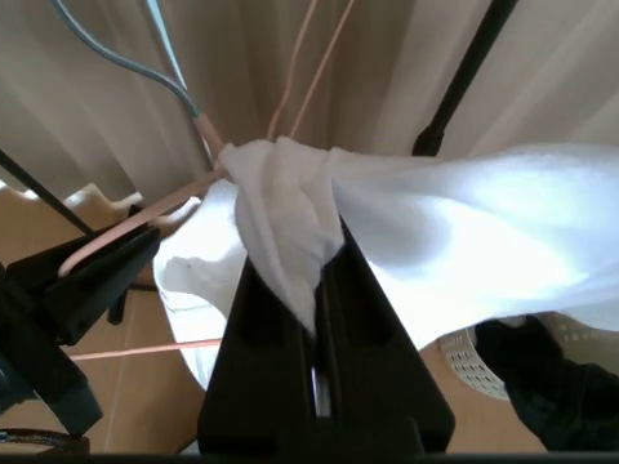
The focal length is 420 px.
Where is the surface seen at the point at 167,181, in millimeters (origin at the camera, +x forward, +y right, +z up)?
(1197, -423, 150)

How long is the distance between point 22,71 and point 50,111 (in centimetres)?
12.1

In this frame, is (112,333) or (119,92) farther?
(112,333)

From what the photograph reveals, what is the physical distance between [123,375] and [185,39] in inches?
36.78

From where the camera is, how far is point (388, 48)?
0.738m

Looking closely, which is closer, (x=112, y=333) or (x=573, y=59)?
(x=573, y=59)

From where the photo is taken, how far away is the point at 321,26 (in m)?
0.695

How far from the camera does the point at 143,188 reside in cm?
121.5

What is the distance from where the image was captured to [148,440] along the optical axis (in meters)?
1.097

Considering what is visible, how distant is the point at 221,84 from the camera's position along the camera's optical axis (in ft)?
2.681

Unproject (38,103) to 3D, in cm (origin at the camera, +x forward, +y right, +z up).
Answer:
(78.7, -55.0, 26.1)

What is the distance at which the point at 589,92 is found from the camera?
756mm

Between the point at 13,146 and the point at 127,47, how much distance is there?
0.478 meters

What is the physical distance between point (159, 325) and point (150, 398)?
20.8 cm

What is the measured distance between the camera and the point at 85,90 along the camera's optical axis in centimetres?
78.3

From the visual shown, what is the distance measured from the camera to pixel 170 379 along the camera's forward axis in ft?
3.799

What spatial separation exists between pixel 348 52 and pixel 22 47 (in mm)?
567

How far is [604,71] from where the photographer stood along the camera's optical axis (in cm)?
71.6

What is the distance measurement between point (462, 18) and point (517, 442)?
1063 mm

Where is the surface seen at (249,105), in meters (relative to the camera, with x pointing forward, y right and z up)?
(0.877, -0.129, 0.270)
